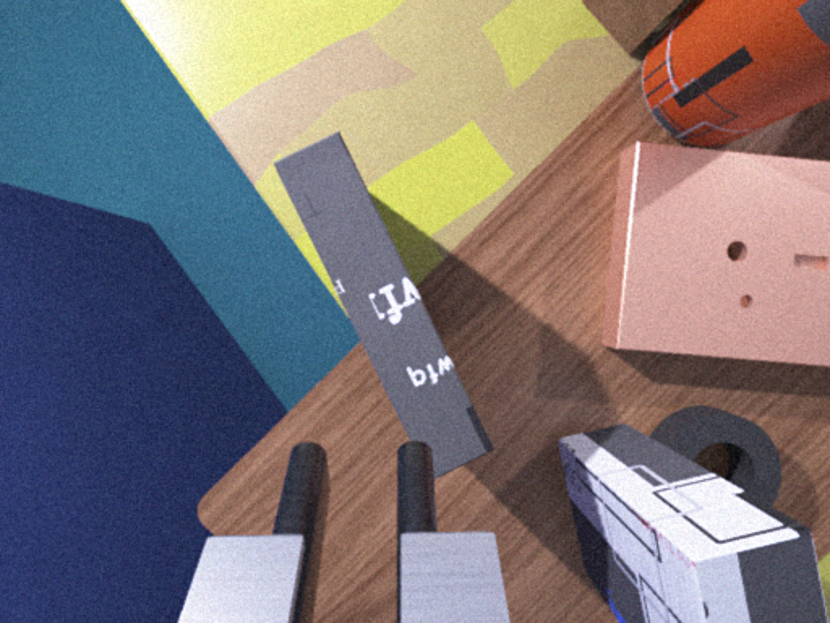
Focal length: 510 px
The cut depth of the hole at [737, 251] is 1.1cm.
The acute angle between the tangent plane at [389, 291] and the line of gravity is 90°.
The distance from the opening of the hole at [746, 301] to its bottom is 0.4cm.
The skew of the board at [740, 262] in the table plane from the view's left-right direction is 5°.
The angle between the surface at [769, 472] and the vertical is 90°.
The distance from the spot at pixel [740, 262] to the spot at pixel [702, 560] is 15.4cm.
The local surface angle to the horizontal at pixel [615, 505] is 90°.
